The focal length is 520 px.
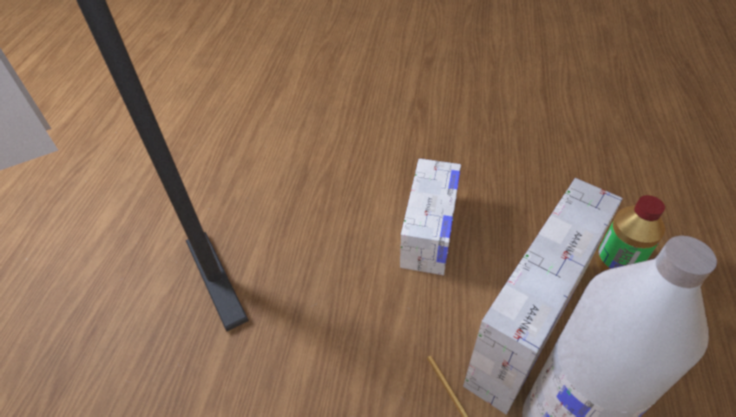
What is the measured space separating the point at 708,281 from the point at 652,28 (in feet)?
2.063

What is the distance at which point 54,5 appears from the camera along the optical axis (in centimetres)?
120.0

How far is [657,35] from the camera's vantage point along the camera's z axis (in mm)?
1058

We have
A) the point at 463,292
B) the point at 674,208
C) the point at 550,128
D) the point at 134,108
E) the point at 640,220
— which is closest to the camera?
the point at 134,108

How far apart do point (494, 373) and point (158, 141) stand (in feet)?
1.324

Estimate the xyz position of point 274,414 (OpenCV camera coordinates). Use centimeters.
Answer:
(-10.4, 22.9, 58.0)

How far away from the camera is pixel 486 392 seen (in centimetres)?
56.8

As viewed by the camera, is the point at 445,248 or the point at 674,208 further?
the point at 674,208

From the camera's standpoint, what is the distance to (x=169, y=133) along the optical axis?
35.32 inches

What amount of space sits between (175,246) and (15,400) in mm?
255

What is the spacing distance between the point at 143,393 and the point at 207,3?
2.962 ft

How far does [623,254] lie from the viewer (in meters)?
0.649

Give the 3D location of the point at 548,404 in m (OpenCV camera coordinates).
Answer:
(0.169, 0.183, 0.489)

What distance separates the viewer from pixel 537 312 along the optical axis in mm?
483

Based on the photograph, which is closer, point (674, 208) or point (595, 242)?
point (595, 242)

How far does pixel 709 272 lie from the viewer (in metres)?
0.323

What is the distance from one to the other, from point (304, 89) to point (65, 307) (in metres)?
0.530

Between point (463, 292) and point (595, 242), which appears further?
point (463, 292)

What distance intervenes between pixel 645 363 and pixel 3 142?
517 millimetres

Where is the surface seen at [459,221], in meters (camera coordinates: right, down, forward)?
(0.132, 0.019, 0.753)

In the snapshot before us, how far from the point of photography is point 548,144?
2.804 ft

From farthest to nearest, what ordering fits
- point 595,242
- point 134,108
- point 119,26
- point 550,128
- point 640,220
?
point 119,26 > point 550,128 > point 640,220 > point 595,242 > point 134,108

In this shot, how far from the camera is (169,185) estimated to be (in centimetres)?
54.3
